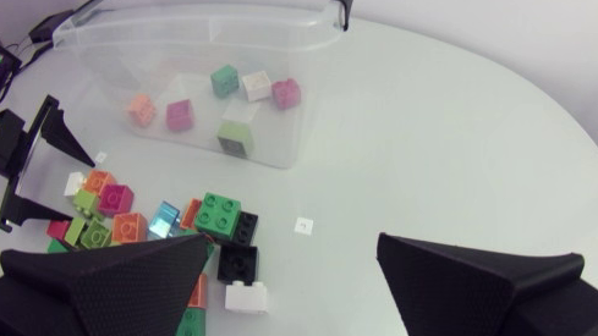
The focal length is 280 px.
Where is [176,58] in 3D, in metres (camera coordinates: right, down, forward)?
(-0.091, -0.082, 0.182)

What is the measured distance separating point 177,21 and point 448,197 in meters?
0.303

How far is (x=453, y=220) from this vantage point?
0.262 m

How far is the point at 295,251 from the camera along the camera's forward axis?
9.68 inches

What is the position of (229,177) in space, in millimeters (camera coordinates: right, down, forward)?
(-74, 10, 289)

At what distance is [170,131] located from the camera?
0.291 meters

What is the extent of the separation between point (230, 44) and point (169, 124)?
0.161 meters

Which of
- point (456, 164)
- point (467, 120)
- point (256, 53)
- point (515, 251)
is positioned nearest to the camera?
point (256, 53)

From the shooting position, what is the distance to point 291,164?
0.947ft

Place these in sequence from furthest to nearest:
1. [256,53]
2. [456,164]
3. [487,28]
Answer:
[487,28], [456,164], [256,53]

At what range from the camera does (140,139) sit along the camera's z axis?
320mm

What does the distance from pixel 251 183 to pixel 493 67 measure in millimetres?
528

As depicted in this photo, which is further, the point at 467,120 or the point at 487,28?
the point at 487,28

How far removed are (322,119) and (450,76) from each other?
26.0 cm

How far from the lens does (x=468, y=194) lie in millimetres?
279

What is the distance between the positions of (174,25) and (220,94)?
7.5 cm

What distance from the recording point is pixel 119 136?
1.062 feet

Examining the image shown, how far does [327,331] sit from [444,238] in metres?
0.149

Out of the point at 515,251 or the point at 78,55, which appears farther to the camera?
the point at 515,251

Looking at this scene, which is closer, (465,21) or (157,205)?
(157,205)

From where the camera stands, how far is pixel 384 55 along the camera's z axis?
428 millimetres

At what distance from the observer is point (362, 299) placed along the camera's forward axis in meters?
0.220

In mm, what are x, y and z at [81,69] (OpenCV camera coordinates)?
(-471, -216, 439)
